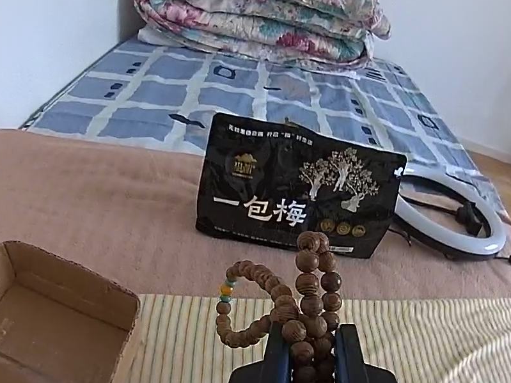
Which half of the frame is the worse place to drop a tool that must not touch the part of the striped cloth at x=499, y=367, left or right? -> right
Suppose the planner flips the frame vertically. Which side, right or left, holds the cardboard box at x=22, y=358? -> left
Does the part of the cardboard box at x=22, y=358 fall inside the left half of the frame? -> yes
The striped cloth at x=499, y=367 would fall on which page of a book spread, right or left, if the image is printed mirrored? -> left
